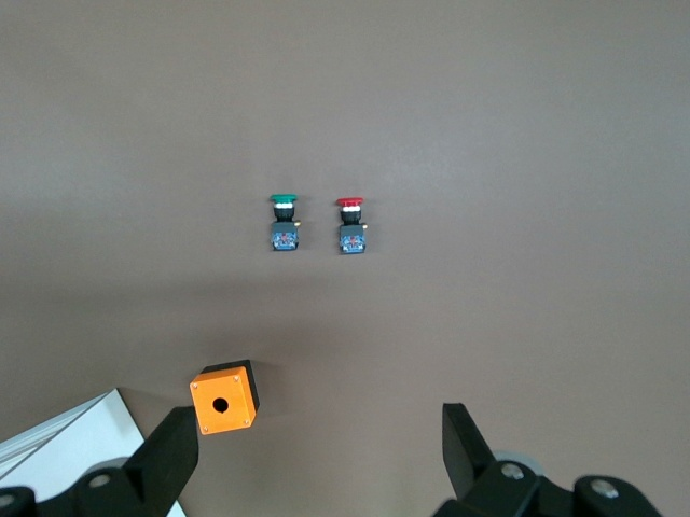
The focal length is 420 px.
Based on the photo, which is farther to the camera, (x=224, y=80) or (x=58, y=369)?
(x=58, y=369)

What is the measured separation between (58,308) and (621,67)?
900 mm

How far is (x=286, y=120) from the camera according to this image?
0.596m

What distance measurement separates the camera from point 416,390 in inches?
25.46

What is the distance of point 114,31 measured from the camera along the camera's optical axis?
22.87 inches

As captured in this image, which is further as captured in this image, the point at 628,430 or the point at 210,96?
the point at 628,430

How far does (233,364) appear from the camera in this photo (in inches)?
25.06

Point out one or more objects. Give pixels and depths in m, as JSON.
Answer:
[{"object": "orange box", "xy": [224, 397], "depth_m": 0.580}]

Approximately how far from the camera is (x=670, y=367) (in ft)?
2.104

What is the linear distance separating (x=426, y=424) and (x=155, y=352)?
1.429 ft

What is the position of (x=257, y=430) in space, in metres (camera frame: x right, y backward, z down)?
(-0.143, -0.655, 0.269)

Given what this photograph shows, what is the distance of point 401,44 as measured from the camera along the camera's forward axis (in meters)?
0.582

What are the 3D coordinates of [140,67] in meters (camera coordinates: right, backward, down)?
(-0.294, -0.587, -0.274)

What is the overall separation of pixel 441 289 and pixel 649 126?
37.9 centimetres

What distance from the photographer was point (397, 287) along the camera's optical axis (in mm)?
626

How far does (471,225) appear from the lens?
0.614 m

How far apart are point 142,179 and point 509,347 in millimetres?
604

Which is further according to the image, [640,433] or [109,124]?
[640,433]
